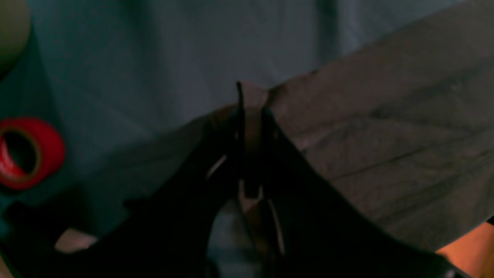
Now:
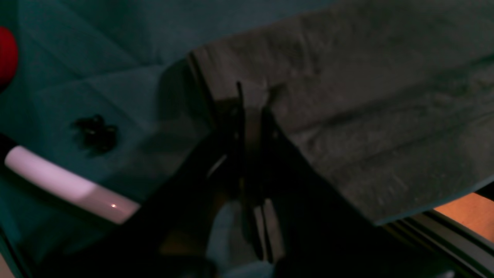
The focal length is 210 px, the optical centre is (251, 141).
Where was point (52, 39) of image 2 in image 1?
[103, 136]
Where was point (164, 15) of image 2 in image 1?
[200, 114]
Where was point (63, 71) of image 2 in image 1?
[111, 161]
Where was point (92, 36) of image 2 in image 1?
[138, 132]
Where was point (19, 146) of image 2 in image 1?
[70, 229]
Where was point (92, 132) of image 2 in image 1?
[134, 211]
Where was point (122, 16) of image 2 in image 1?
[165, 116]
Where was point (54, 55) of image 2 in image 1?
[104, 148]
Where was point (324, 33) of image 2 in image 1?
[333, 126]
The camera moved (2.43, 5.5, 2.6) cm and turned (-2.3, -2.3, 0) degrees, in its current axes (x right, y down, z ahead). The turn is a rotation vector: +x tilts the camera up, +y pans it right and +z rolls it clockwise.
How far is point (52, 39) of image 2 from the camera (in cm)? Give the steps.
Same point in image 1: (103, 136)
Lens distortion: small
Without the rotation = (103, 136) rotated by (2.3, 2.3, 0) degrees = (115, 128)
Disparity in y = 128 - 39 = 89 px
Pixels from centre = 128 - 141 = -13 px
Depth = (focal length × move down - pixels from centre × move ahead) / disparity = (210 × 5.5 - (-13) × 2.6) / 89 = (1155 - (-33.8)) / 89 = 1188.8 / 89 = 13.4 cm
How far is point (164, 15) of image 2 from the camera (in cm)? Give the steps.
Same point in image 1: (200, 114)
Lens distortion: small
Without the rotation = (200, 114) rotated by (2.3, 2.3, 0) degrees = (209, 106)
Disparity in y = 106 - 15 = 91 px
Pixels from centre = 106 - 141 = -35 px
Depth = (focal length × move down - pixels from centre × move ahead) / disparity = (210 × 5.5 - (-35) × 2.6) / 91 = (1155 - (-91)) / 91 = 1246 / 91 = 13.7 cm
